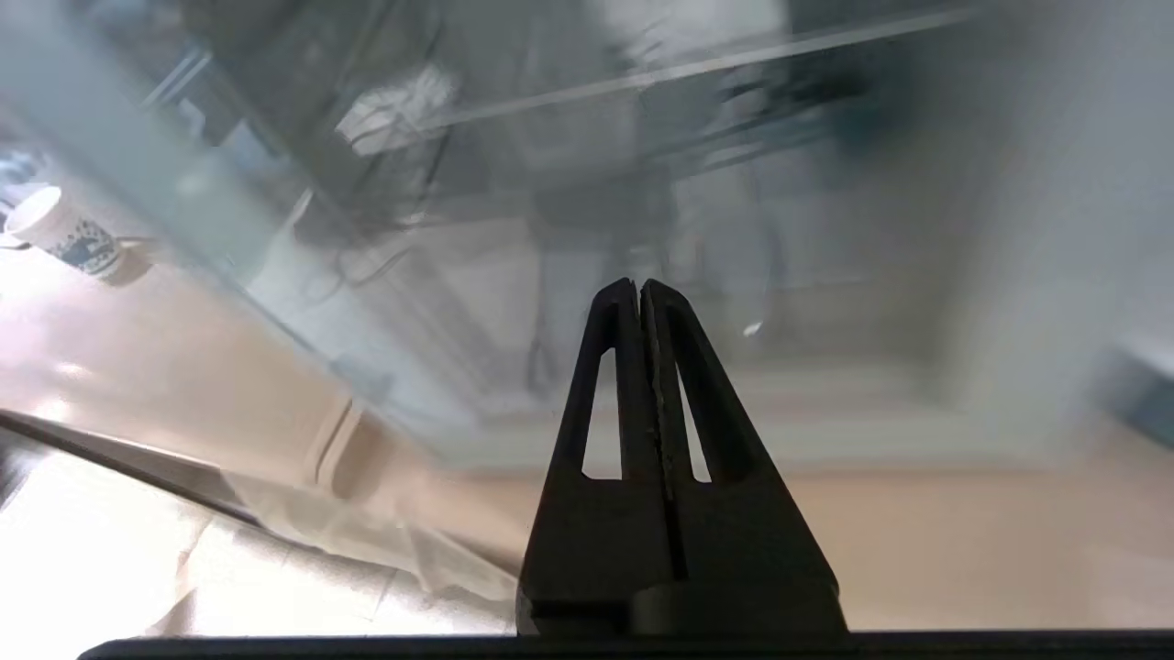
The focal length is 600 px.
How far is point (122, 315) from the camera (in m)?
0.720
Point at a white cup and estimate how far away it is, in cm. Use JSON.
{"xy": [59, 218], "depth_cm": 74.6}
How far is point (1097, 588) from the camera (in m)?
0.302
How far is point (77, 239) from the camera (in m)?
0.766
